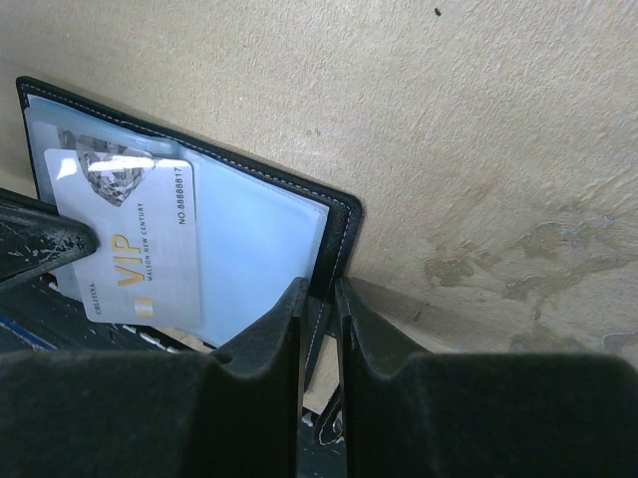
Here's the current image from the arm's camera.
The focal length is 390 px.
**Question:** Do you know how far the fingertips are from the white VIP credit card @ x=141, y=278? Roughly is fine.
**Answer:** around 3 inches

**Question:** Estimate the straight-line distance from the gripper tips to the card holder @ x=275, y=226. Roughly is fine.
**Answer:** around 1 inch

